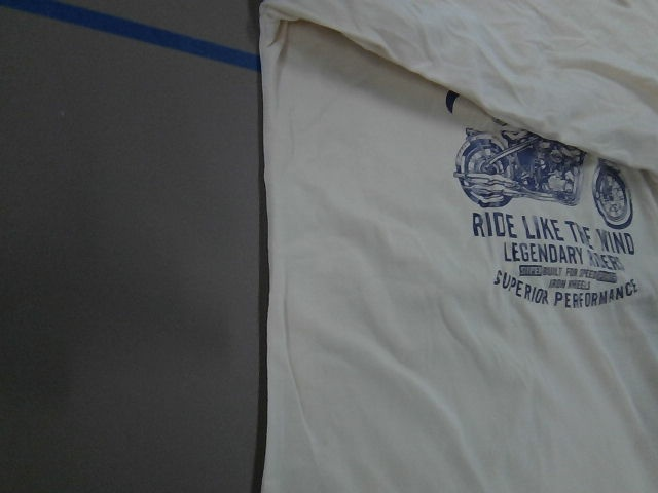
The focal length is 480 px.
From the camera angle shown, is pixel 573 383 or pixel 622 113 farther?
pixel 622 113

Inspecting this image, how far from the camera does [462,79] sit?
32.2 cm

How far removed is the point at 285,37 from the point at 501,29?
17.2 centimetres

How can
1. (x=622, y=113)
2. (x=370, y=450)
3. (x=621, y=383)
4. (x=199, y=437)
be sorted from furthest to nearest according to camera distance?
(x=622, y=113)
(x=621, y=383)
(x=370, y=450)
(x=199, y=437)

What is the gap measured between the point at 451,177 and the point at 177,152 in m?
0.169

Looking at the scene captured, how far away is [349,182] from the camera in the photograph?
0.277 meters

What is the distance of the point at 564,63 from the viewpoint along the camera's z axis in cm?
37.1

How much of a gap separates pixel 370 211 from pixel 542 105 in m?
0.166

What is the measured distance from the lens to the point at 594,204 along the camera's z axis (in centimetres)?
35.7

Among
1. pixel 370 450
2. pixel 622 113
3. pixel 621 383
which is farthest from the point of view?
pixel 622 113

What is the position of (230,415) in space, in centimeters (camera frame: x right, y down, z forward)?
(-4.8, 8.1, 23.2)

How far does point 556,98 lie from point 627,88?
3.62 inches

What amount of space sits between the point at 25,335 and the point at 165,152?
105mm

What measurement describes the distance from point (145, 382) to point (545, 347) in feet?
0.800

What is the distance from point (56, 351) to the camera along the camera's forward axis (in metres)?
0.208

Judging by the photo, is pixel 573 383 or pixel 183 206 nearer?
pixel 183 206

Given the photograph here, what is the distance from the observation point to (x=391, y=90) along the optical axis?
30.2 centimetres

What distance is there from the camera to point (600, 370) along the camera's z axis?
0.328 meters

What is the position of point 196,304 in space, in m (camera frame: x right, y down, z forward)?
(-0.065, 0.027, 0.235)

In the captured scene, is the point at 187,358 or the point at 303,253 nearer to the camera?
the point at 187,358

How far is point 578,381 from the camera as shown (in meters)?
0.318

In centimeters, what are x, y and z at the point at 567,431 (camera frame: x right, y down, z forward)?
(15.2, 11.7, 30.5)

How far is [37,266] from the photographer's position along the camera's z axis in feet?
0.691
